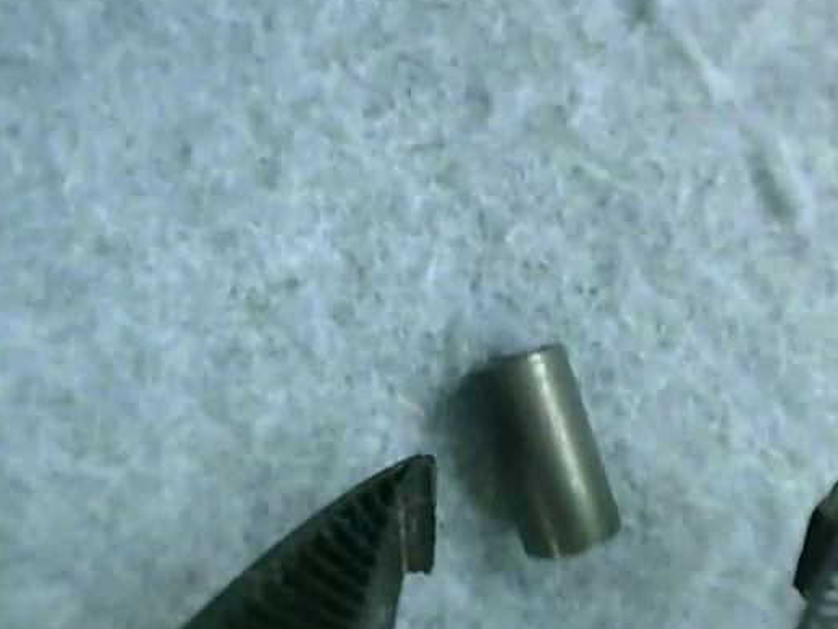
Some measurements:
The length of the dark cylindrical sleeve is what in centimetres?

3.4

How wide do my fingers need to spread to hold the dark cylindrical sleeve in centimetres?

1.6

